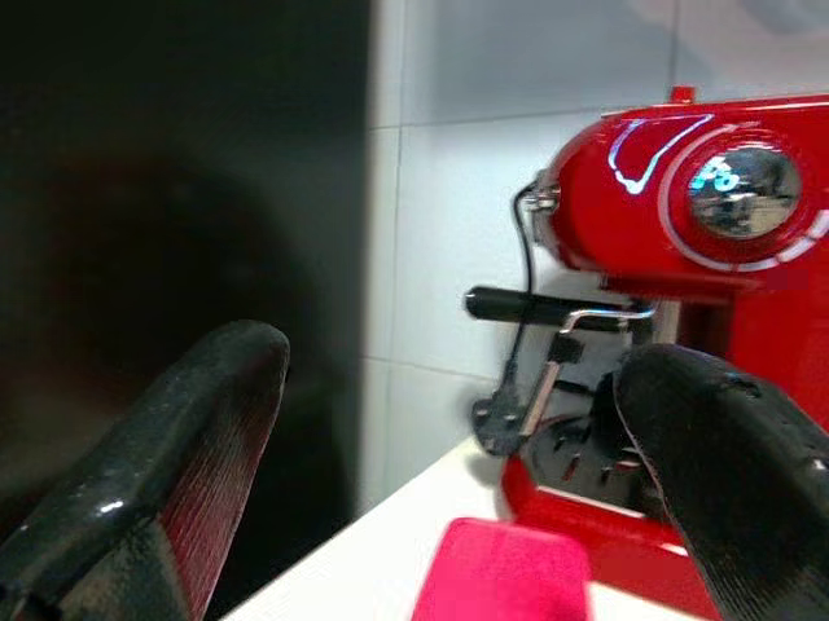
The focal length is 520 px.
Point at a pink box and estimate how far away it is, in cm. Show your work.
Location: (499, 569)
Edge pixels: (429, 569), (590, 569)
Span in pixels = 590 - 429 = 161 px
Physical span ≈ 7.0 cm
Depth = focal length · physical span / span in pixels = 520 · 7.0 / 161 = 22.6 cm
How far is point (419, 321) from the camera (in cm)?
62.2
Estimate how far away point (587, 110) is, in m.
0.51
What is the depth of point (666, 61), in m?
0.47
